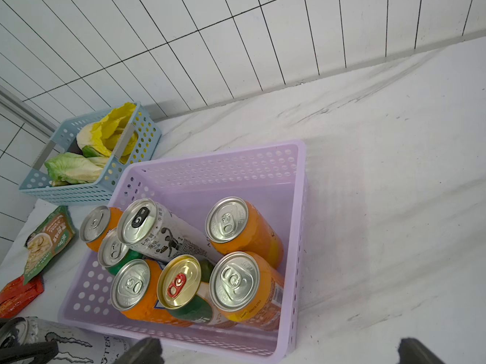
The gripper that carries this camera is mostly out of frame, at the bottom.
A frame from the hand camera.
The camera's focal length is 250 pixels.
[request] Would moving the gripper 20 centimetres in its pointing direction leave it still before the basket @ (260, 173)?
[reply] yes
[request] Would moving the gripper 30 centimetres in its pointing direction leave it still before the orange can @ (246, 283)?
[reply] no
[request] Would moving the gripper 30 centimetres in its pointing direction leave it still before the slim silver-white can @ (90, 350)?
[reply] no
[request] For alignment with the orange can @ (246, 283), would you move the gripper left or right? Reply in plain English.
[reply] Aligning the TCP with the orange can @ (246, 283) requires a shift to the left.
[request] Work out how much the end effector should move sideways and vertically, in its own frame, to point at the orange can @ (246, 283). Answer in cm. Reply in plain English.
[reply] The sideways and vertical offset from the gripper's axis to the orange can @ (246, 283) is 3.3 centimetres to the left and 7.4 centimetres down.
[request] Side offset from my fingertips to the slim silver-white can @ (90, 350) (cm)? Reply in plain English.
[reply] To be in line with the slim silver-white can @ (90, 350), the fingertips should slide 24.9 centimetres to the left.
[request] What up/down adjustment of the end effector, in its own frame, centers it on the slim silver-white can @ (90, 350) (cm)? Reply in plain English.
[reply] For the arm to point straight at the slim silver-white can @ (90, 350), its up/down shift in the gripper's frame is 20.8 centimetres down.
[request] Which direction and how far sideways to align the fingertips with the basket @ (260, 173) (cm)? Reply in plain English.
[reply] Lining my fingers up with the basket @ (260, 173) takes a sideways move of 3.4 centimetres to the left.
